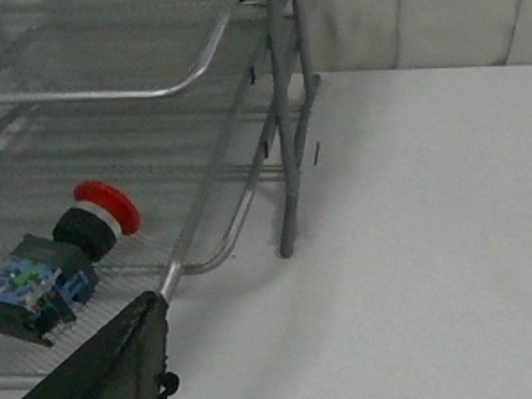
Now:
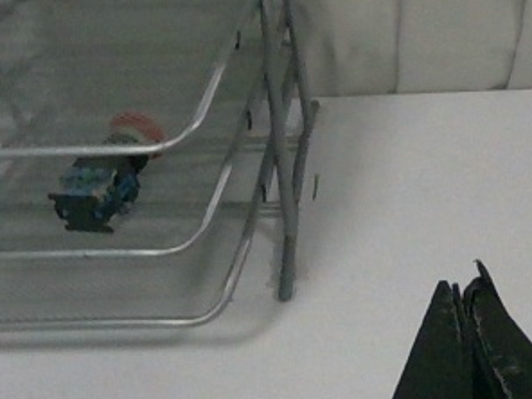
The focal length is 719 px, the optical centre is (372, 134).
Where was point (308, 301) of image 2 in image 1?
[309, 258]
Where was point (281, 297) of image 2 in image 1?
[282, 254]
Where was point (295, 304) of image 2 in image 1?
[296, 261]
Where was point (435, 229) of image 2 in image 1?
[435, 192]
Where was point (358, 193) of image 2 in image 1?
[359, 159]
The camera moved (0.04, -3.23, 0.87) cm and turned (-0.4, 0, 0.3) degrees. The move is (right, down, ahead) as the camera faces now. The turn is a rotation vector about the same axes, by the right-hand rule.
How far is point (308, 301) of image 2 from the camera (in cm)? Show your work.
In image 1: (309, 258)
Lens distortion: small
With the camera's turn undone = (309, 258) rotated by (0.4, 0, -0.3) degrees = (310, 253)
Disparity in y = 253 - 301 = -48 px
Pixels from centre = 253 - 134 = 119 px
Depth = (focal length * move down - pixels from centre * move ahead) / disparity = (719 * (-3.23) - 119 * 0.87) / (-48) = (-2322.37 - 103.53) / (-48) = -2425.9 / (-48) = 50.5 cm
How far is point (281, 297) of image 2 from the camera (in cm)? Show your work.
In image 1: (282, 254)
Lens distortion: small
With the camera's turn undone = (282, 254) rotated by (0.4, 0, -0.3) degrees = (283, 249)
Disparity in y = 249 - 297 = -48 px
Pixels from centre = 249 - 134 = 115 px
Depth = (focal length * move down - pixels from centre * move ahead) / disparity = (719 * (-3.23) - 115 * 0.87) / (-48) = (-2322.37 - 100.05) / (-48) = -2422.42 / (-48) = 50.5 cm
